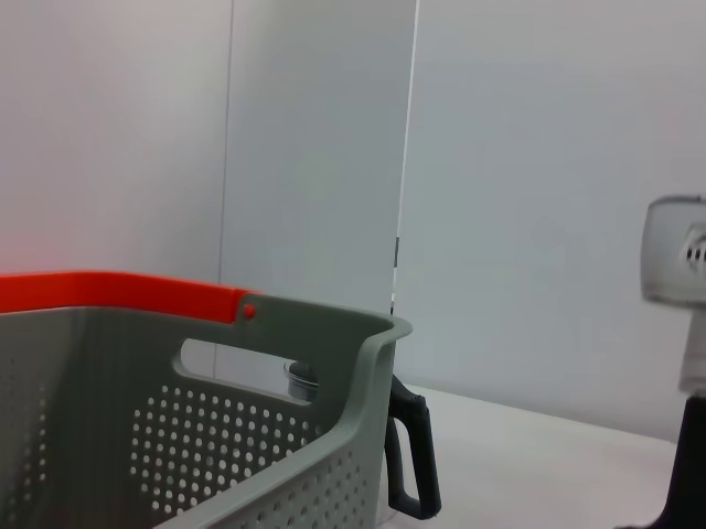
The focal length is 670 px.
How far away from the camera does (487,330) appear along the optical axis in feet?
2.939

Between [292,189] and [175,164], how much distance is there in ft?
0.571

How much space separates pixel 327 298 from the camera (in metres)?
0.785

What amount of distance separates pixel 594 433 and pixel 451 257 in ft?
0.920

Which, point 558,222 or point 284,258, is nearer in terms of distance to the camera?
point 284,258

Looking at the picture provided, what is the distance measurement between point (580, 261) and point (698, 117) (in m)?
0.210

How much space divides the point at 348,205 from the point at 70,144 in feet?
1.303

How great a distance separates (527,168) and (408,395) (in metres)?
0.453

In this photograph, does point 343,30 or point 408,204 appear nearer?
point 343,30

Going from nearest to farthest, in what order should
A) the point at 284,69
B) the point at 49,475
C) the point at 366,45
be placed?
1. the point at 49,475
2. the point at 284,69
3. the point at 366,45

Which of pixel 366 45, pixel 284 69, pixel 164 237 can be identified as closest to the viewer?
pixel 164 237

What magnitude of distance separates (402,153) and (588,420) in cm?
42.4

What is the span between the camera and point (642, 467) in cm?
70.1

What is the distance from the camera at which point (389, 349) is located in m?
0.326

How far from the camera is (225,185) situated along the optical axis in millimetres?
603

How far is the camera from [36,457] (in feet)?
1.443

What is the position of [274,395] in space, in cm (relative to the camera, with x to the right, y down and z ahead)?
(-4.6, 8.0, 42.7)

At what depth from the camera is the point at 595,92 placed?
823 millimetres

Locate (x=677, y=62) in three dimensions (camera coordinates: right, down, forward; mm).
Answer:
(384, -240, 785)

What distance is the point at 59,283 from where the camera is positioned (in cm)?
44.3

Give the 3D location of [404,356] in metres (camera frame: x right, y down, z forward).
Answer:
(0.082, 0.124, 0.947)

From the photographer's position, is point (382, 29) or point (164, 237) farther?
point (382, 29)

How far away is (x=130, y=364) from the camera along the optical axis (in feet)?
1.503
